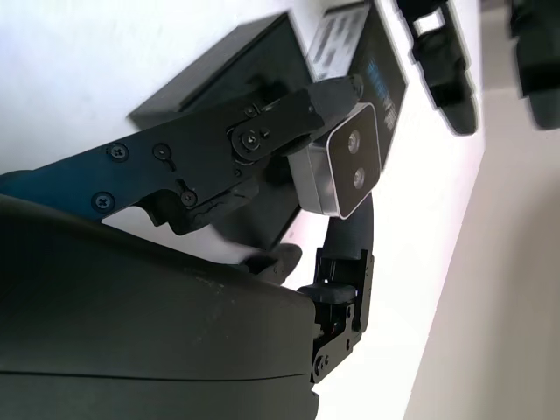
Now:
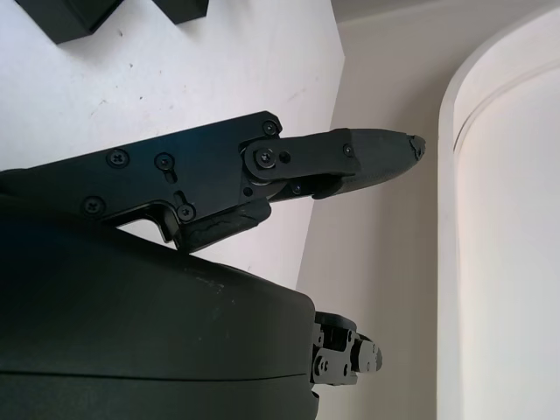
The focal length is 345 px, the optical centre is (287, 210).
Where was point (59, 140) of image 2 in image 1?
hidden
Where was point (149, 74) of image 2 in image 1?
[308, 233]
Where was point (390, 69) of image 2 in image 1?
[543, 152]
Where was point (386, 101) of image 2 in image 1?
[534, 191]
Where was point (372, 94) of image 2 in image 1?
[516, 180]
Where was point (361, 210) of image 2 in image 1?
[493, 324]
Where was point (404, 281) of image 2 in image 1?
out of view
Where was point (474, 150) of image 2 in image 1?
out of view
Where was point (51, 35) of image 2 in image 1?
[220, 233]
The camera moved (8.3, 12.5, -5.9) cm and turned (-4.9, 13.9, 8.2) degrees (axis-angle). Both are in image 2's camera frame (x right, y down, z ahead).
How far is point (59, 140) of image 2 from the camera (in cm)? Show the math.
Match in image 1: hidden, so can't triangulate
Depth ≈ 24.8 cm
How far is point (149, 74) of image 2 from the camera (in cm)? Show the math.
Match in image 1: (308, 233)
Lens distortion: small
Without the rotation = (308, 233) rotated by (4.9, -13.9, -8.2) degrees = (225, 206)
Shift in y = 206 − 74 = 132 px
Pixels from centre = 206 − 210 = -4 px
Depth = (focal length × move down − pixels from centre × move ahead) ÷ shift = (345 × 12.5 − (-4) × (-5.9)) ÷ 132 = (4312.5 − 23.6) ÷ 132 = 4288.9 ÷ 132 = 32.5 cm
